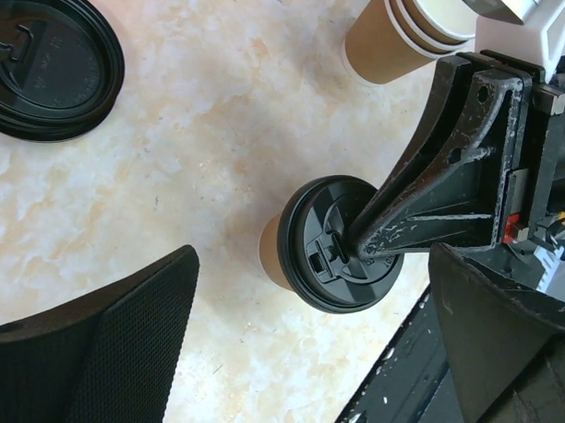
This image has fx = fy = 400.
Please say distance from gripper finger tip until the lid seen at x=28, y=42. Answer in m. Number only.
0.22
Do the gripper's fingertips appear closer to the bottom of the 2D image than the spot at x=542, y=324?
no
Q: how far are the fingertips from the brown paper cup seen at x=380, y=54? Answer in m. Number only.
0.26
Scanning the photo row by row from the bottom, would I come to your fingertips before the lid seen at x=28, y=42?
yes
